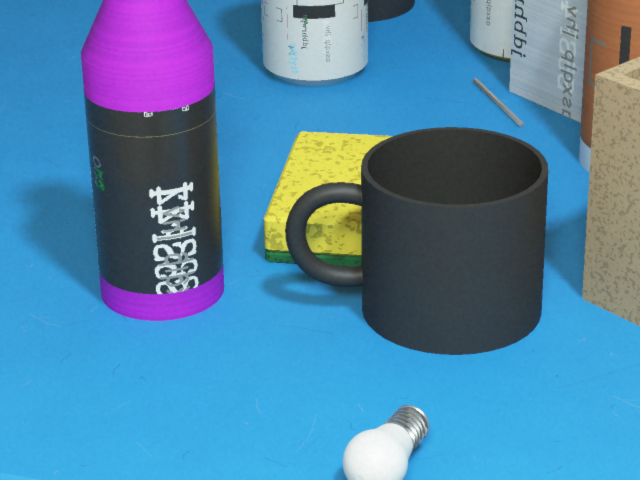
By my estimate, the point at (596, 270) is 88 centimetres from the camera.
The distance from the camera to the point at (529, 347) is 85 centimetres.
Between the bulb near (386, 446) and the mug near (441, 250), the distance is 12 centimetres.
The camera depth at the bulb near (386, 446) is 73 centimetres.
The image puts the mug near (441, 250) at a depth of 82 centimetres.
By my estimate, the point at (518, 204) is 82 centimetres from the camera.
